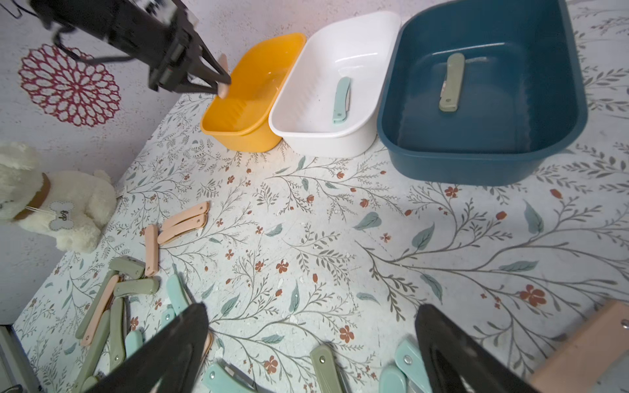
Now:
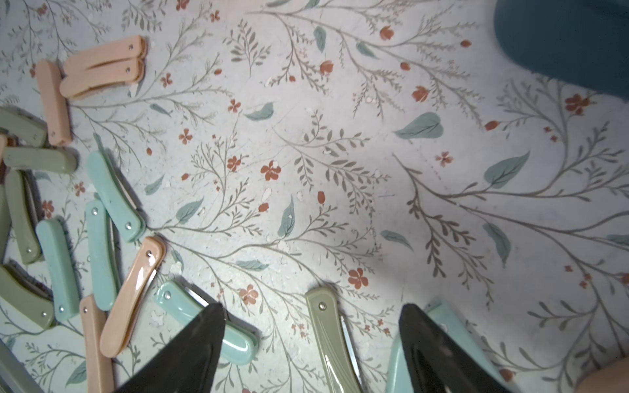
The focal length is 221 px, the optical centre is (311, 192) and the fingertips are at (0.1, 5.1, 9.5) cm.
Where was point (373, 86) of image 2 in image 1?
[337, 203]
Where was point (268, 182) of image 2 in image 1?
[281, 274]
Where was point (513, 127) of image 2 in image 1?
[421, 211]
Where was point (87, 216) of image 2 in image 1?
[162, 322]
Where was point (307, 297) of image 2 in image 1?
[311, 355]
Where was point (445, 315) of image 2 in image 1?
[412, 349]
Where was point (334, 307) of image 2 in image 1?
[331, 360]
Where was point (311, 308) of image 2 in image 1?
[315, 364]
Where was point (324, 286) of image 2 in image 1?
[323, 344]
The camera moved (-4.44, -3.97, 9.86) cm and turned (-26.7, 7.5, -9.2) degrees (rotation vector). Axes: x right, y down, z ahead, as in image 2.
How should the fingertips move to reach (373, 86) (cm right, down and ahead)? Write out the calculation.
In image 1: (337, 203)
Lens distortion: small
With the camera's turn undone = (337, 203) rotated by (26.7, -7.5, 9.2) degrees = (315, 97)
Shift in x = 315 - 373 = -58 px
Pixels from centre = 315 - 311 = 4 px
Depth = (focal length × move right - pixels from centre × move ahead) / shift = (221 × (-4.44) - 4 × 9.86) / (-58) = (-981.24 - 39.44) / (-58) = -1020.68 / (-58) = 17.6 cm
Right of the camera ≈ 4.9 cm
Down from the camera ≈ -7.9 cm
From the fingertips = (right, down, depth) - fingertips = (4.9, -7.9, 17.6) - (0.1, 5.1, 9.5) = (4.8, -13.0, 8.1) cm
Between the fingers? no
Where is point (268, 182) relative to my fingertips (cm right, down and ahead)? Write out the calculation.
In image 1: (281, 274)
Lens distortion: small, but non-square pixels can throw off triangulation
Depth ≈ 18.9 cm
Right of the camera = (x - centre x) × depth / focal length = (268 - 311) × 18.9 / 221 = -3.7 cm
Down from the camera = (y - centre y) × depth / focal length = (182 - 192) × 18.9 / 221 = -0.9 cm
From the fingertips = (right, down, depth) - fingertips = (-3.7, -0.9, 18.9) - (0.1, 5.1, 9.5) = (-3.8, -6.0, 9.4) cm
Between the fingers? no
